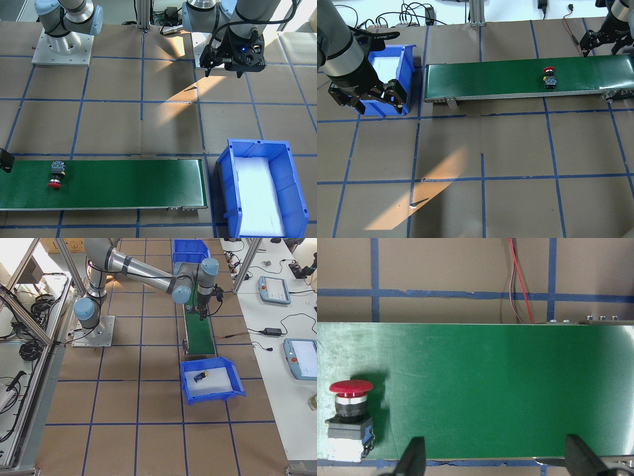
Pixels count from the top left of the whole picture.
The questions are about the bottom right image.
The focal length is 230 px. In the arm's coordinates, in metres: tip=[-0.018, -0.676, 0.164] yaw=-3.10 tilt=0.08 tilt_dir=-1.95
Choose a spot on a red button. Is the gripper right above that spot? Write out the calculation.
Red button: pixel (349, 419)
Where the gripper would land: (484, 406)
Error right in the picture ≈ -0.138 m
Error up in the picture ≈ -0.005 m
Picture right, in the arm's axes = (cos(yaw), sin(yaw)) = (cos(-3.10), sin(-3.10)) = (-0.999, -0.042)
Picture up, in the arm's axes = (-sin(yaw), cos(yaw)) = (0.042, -0.999)
Move = error right × picture right + error up × picture up = -0.138 × (-0.999, -0.042) + (-0.005) × (0.042, -0.999) = (0.138, 0.011) m
Target = tip + move = (-0.018, -0.676) + (0.138, 0.011) = (0.120, -0.665) m
Distance to move = √(0.138² + 0.011²) = 0.138 m
Lined up (within 0.02 m)? 0.138 ≥ 0.02, so no
